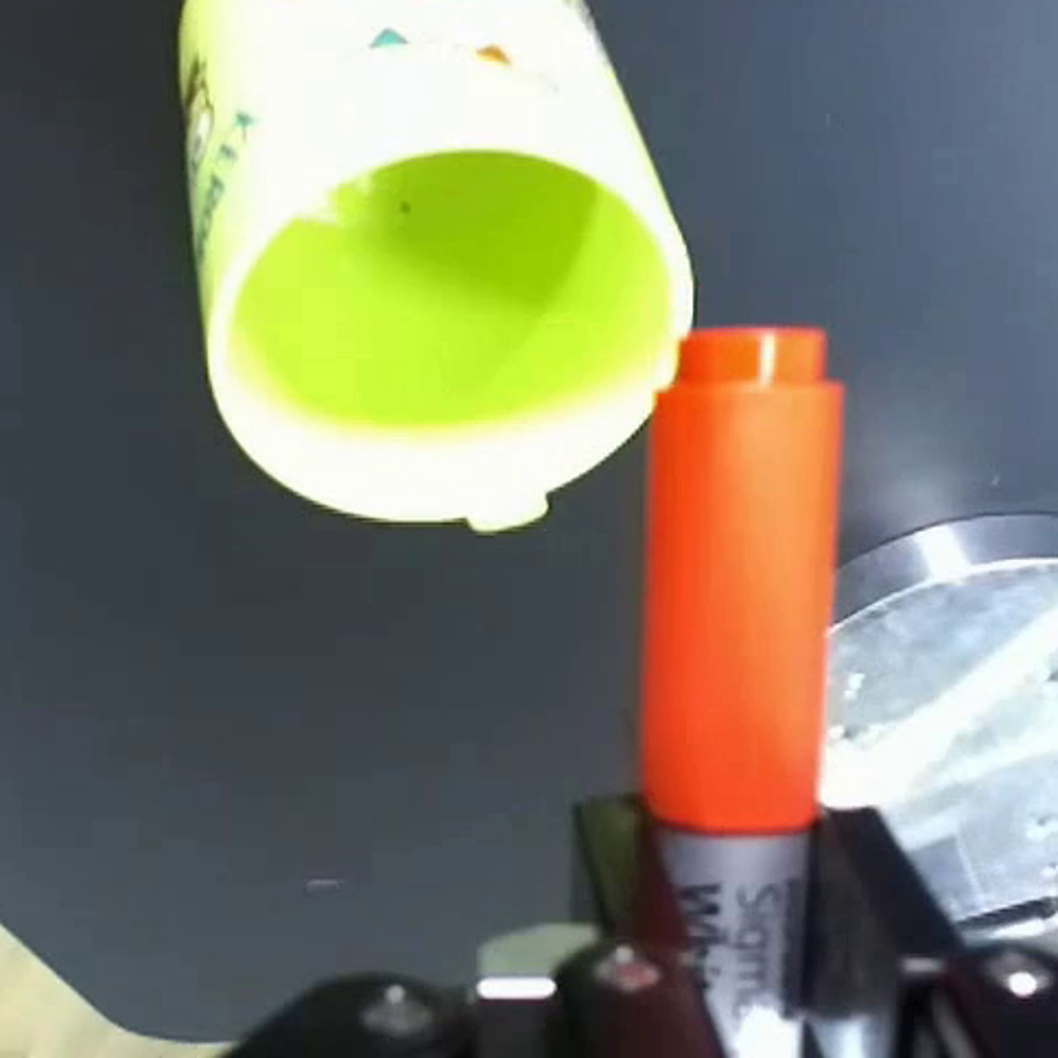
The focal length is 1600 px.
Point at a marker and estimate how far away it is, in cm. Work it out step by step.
Position in the image: (748, 412)
Edge pixels: (640, 720), (824, 727)
Span in the image = √((824 − 640)² + (727 − 720)²) = 184 px
Physical span ≈ 1.8 cm
Depth = focal length × physical span ÷ span in the image = 1600 × 1.8 ÷ 184 = 15.7 cm
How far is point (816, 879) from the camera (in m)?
0.165
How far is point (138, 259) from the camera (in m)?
0.366
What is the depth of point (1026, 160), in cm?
38.3
